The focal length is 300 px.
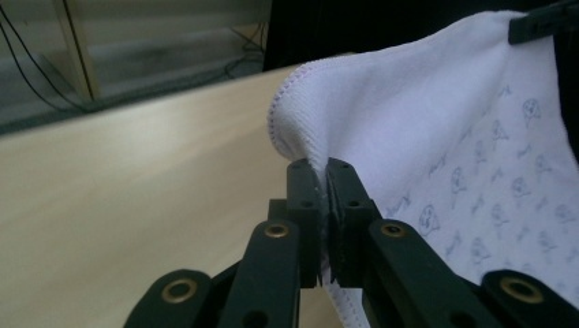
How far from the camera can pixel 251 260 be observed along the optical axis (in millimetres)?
60

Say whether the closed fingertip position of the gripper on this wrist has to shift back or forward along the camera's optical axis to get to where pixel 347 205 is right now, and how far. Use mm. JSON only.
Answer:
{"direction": "back", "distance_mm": 35}

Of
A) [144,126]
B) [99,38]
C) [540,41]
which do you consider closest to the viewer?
[540,41]

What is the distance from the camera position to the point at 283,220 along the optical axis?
73 millimetres

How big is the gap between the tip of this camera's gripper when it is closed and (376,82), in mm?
90

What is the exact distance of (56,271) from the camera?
0.22 m

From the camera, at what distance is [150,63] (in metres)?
1.73

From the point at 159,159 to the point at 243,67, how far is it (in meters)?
1.75

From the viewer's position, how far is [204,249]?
255 millimetres

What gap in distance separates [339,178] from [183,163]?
26.2 centimetres

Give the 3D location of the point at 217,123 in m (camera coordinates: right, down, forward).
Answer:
(-0.093, -0.052, 0.382)

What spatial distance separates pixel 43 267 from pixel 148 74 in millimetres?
1655

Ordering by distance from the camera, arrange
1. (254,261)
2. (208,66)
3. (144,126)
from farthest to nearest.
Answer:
(208,66) → (144,126) → (254,261)

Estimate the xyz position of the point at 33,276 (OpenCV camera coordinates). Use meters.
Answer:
(-0.185, 0.081, 0.213)

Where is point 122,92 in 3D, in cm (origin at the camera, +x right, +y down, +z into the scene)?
(-84.8, -36.4, 149.1)

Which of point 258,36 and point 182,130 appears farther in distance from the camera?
point 258,36

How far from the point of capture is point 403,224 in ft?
0.24

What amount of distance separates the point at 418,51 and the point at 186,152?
25.2 cm

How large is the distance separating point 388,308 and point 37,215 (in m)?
0.30

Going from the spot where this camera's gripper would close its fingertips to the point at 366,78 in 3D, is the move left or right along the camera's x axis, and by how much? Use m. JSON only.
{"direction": "right", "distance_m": 0.033}

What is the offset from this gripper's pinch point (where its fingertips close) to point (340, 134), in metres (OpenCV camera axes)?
(0.016, -0.022, 0.037)

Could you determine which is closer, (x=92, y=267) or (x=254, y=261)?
(x=254, y=261)

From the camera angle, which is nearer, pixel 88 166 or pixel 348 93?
pixel 348 93

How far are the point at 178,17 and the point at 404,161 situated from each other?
157.9cm

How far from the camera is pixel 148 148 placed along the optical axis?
12.84 inches

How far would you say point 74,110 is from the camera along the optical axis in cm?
133.3

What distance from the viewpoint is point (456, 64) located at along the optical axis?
218 millimetres
